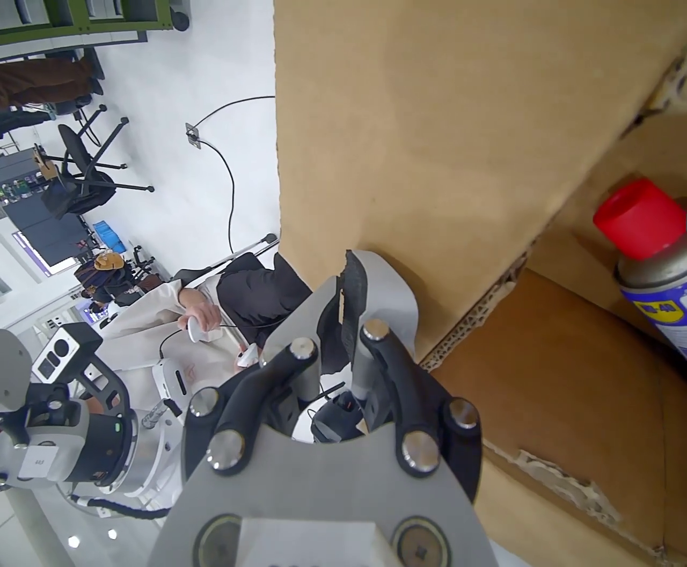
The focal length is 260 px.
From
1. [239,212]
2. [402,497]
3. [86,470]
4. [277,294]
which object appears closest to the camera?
[402,497]

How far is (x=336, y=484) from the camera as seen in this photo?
0.061 meters

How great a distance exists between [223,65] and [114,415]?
139.6cm

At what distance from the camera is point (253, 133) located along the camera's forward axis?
48.05 inches

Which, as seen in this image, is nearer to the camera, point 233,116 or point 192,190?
point 233,116

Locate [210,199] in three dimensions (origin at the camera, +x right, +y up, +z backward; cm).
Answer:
(-84.9, 50.9, -176.8)

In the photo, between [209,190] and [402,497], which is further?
[209,190]

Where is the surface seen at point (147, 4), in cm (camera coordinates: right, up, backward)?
(-74.8, 109.4, -92.9)

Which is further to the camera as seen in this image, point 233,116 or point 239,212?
point 239,212

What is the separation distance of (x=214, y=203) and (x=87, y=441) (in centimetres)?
179.5

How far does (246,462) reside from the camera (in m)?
0.064

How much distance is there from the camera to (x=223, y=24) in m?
0.974

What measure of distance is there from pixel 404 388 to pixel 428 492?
0.025 meters

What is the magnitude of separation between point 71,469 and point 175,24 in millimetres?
1557

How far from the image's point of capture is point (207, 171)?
5.356ft

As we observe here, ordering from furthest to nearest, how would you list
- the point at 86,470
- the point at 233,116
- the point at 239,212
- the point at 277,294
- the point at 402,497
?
the point at 239,212
the point at 233,116
the point at 277,294
the point at 86,470
the point at 402,497

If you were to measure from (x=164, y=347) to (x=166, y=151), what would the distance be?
1.628m

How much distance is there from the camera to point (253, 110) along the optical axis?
1.141 metres

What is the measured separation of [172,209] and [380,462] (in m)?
2.601

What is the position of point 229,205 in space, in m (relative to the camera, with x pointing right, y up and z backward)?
(-0.672, 0.439, -1.665)

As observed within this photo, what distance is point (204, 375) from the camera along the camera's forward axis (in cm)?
80.2

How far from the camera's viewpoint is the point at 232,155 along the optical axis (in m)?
1.407

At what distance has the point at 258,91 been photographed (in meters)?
1.071
